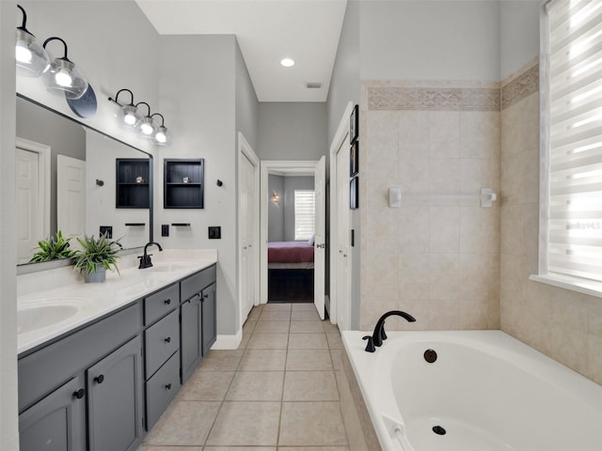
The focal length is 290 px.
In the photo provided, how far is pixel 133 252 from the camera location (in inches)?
90.9

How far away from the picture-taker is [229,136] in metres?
2.69

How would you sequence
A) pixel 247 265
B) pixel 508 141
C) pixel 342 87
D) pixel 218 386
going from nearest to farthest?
pixel 508 141 → pixel 218 386 → pixel 342 87 → pixel 247 265

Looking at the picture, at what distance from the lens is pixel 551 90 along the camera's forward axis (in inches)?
56.7

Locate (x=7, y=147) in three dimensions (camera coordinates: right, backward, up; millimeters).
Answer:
(-571, -555, 151)

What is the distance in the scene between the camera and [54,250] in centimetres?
155

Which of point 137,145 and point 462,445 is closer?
point 462,445

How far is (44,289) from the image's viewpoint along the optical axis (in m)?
1.48

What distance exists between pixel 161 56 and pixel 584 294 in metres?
3.48

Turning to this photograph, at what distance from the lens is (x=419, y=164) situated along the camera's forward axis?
186 centimetres

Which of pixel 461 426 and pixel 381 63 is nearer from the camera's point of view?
pixel 461 426

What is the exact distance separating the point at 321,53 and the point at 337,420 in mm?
3207

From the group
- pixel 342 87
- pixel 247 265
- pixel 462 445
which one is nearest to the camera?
pixel 462 445

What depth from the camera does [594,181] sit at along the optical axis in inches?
48.6

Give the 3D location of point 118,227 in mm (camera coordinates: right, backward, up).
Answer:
(-1348, -2115, -17)

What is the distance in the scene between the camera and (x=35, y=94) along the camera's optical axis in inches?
57.1

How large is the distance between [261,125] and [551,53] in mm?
3185

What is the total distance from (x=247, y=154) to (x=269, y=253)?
2.56 m

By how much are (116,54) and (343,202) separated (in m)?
2.13

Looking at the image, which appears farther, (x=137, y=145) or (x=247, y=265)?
(x=247, y=265)

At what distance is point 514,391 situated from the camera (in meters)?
1.37

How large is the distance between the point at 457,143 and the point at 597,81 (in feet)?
2.27

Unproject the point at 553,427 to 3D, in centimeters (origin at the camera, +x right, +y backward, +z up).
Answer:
(105, -119, -84)
